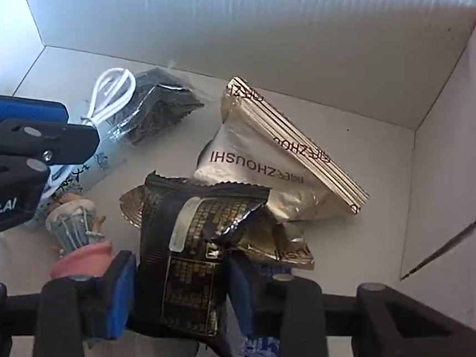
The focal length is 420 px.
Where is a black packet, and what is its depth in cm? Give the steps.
Pixel: (192, 223)
Edge pixels: (174, 337), (207, 185)
Apparent span = sqrt((207 - 174)**2 + (337 - 185)**2) = 156 px
Real span ~ 5.7 cm
Depth = focal length * real span / apparent span = 420 * 5.7 / 156 = 15.3 cm
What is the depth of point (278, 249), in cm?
17.9
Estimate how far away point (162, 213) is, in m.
0.149
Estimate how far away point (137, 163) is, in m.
0.242
